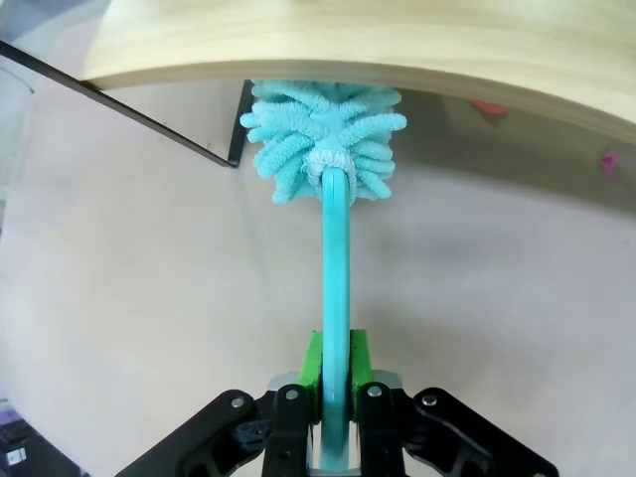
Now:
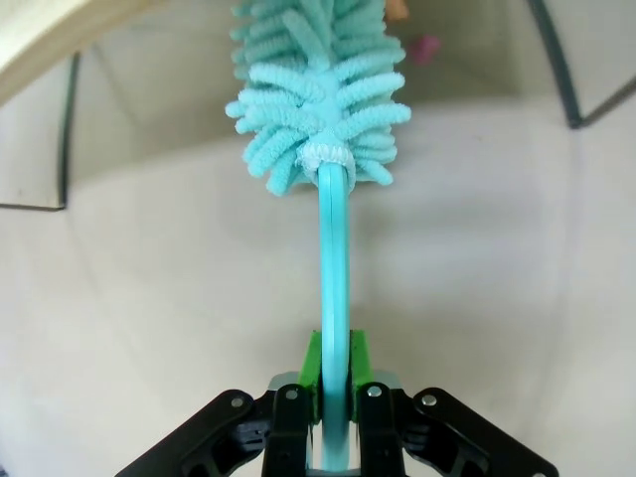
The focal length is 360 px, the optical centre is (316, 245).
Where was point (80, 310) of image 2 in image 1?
[223, 275]
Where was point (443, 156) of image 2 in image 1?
[607, 248]
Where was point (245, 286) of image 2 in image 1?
[438, 304]
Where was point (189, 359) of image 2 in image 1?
hidden
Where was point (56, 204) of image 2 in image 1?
[220, 155]
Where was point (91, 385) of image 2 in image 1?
[204, 354]
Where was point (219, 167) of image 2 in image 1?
[442, 192]
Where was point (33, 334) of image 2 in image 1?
[132, 280]
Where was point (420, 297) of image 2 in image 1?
[564, 347]
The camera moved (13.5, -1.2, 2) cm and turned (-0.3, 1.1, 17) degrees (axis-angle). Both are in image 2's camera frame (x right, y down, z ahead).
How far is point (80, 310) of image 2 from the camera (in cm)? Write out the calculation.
Match in image 1: (223, 275)
Lens distortion: too large to triangulate
Depth by eye ≈ 26.4 cm
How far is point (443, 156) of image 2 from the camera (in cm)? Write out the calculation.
Match in image 1: (607, 248)
Lens distortion: too large to triangulate
Depth by eye ≈ 19.4 cm
